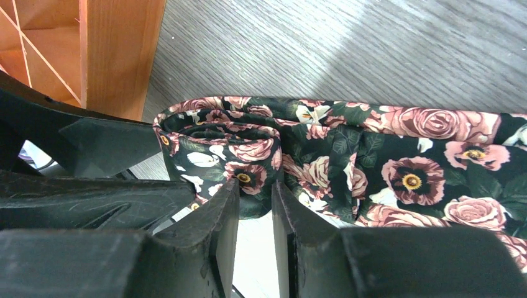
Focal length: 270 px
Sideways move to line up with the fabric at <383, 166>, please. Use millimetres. 57 millimetres right
